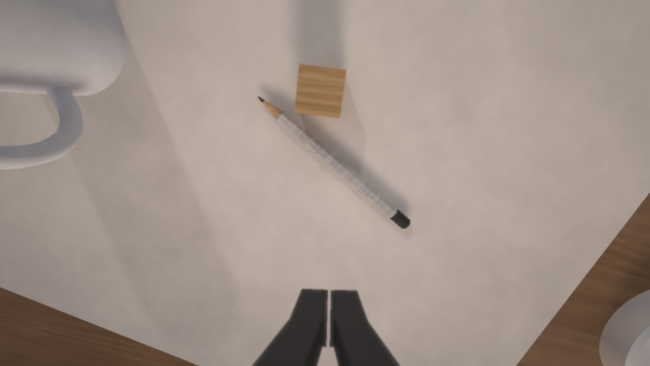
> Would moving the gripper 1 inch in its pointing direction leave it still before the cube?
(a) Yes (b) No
(a) Yes
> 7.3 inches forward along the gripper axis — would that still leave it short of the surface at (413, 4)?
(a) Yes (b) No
(b) No
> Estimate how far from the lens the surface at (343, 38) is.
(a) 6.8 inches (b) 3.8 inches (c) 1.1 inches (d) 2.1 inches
(a) 6.8 inches
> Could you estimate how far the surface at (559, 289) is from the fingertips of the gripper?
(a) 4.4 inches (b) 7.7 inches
(b) 7.7 inches
